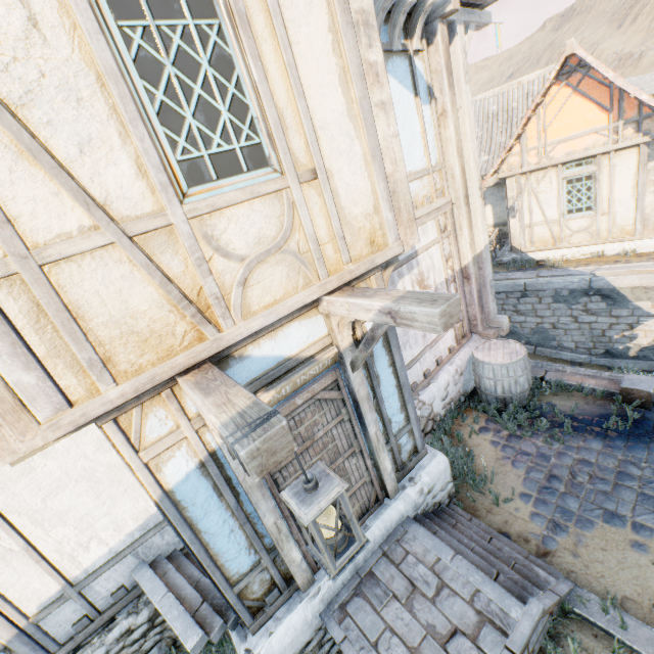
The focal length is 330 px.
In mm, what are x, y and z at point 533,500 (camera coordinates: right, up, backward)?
(3011, -2520, -4758)

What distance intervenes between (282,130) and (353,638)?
4.88 m

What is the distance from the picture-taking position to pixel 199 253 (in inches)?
94.3

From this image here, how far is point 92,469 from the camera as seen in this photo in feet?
12.3

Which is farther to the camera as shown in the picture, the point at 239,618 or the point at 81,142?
the point at 239,618

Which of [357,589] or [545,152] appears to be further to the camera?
[545,152]

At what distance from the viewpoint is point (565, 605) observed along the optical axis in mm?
3590

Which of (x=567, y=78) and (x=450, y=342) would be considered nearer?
(x=450, y=342)

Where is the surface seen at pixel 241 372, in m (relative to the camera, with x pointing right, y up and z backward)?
(-0.78, -0.41, -2.97)

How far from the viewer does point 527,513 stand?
4625 millimetres

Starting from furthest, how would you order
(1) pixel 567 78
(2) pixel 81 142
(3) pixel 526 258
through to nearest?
(3) pixel 526 258 > (1) pixel 567 78 > (2) pixel 81 142

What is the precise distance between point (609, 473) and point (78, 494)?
7023 millimetres

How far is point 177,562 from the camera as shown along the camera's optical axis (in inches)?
167

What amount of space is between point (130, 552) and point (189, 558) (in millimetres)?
741

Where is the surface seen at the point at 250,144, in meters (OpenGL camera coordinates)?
(-0.59, 1.41, -2.54)

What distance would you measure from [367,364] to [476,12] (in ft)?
22.3

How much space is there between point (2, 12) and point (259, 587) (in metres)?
4.79

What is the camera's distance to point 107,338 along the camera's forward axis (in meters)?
2.17

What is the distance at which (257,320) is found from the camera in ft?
8.93

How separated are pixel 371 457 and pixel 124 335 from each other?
3173 mm

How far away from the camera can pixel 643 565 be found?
148 inches

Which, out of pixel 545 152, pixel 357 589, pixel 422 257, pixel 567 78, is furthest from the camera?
pixel 545 152

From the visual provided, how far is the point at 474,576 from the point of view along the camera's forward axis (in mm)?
3512
